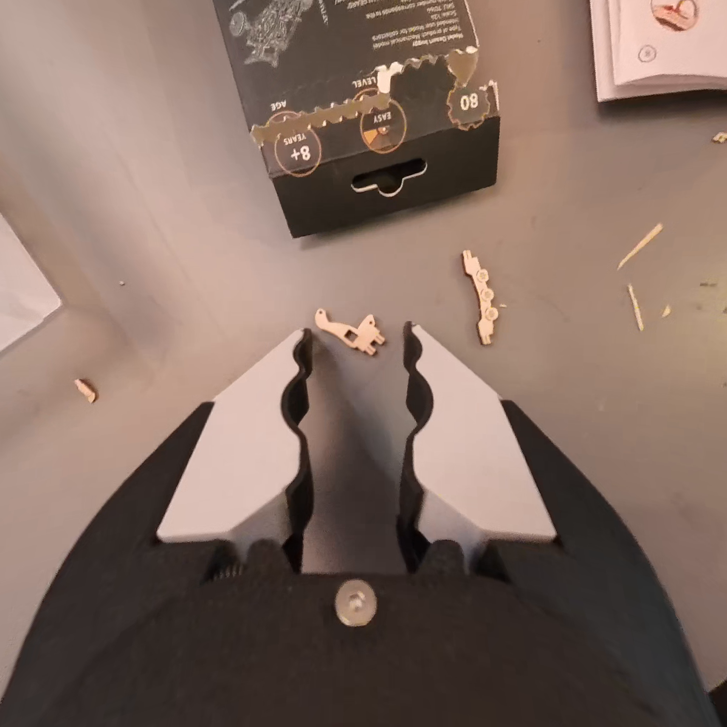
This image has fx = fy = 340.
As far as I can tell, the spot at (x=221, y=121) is 158mm from the camera.
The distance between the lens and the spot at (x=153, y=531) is 61mm.
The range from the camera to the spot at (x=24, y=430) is 153mm.
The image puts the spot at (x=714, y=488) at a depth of 150mm.
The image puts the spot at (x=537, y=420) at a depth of 152mm.
